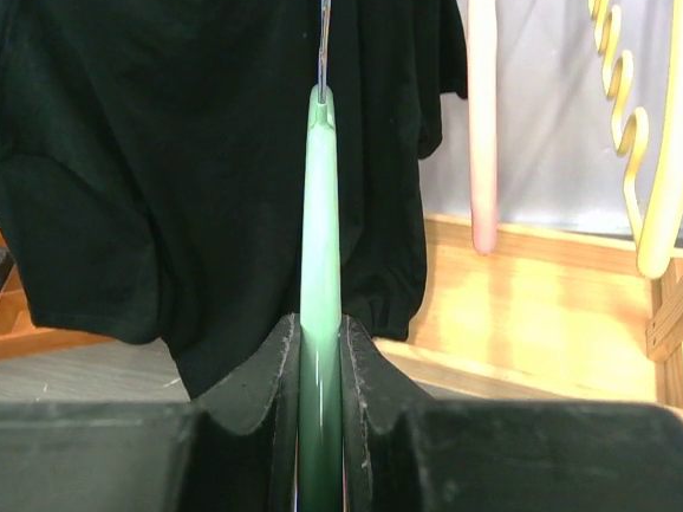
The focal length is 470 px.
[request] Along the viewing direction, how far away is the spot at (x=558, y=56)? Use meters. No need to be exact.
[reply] 0.55
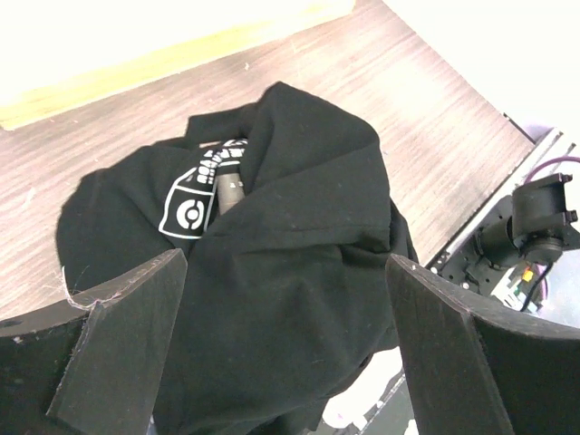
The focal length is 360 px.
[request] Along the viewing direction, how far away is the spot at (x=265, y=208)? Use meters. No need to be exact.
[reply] 0.21
